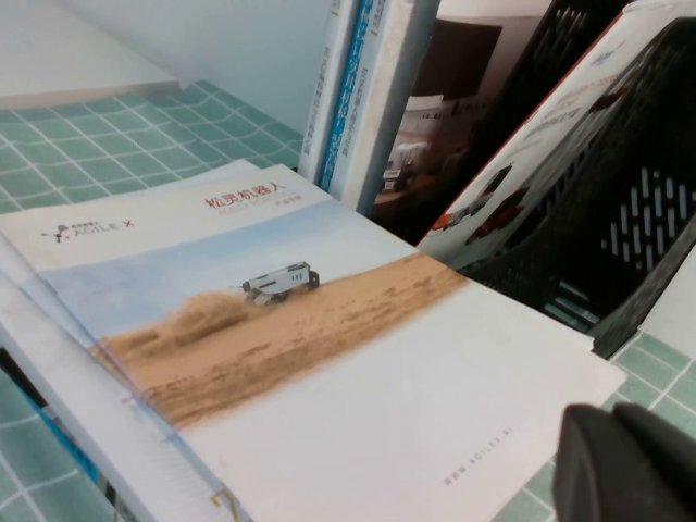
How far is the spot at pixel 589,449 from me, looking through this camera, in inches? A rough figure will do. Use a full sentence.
The spot at pixel 589,449 appears at a camera distance of 4 in.
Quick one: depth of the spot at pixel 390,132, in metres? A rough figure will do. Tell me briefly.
The spot at pixel 390,132 sits 0.41 m from the camera.
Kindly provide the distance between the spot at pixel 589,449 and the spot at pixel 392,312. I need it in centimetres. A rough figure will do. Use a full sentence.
A string stretched from the spot at pixel 589,449 to the spot at pixel 392,312 would measure 25 cm.
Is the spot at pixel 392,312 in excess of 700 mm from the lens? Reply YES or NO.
NO
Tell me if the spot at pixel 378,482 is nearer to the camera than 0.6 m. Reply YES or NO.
YES
